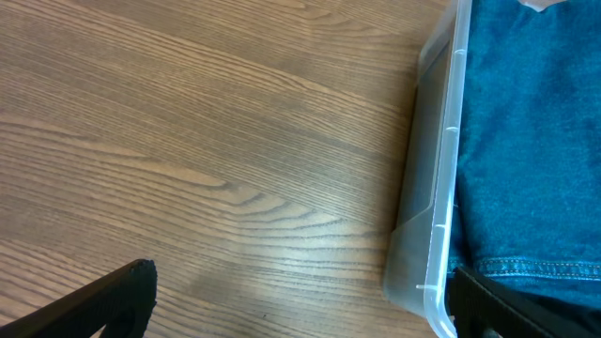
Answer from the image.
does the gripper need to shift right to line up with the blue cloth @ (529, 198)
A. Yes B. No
A.
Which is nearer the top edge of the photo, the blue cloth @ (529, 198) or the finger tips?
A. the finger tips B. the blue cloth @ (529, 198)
B.
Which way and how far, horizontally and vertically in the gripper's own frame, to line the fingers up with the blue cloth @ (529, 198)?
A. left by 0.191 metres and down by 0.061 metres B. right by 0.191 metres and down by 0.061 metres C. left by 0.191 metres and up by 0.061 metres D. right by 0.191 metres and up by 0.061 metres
B.
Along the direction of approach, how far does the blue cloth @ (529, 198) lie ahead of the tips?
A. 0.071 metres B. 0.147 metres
B.
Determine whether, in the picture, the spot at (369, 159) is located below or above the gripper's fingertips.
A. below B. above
B.
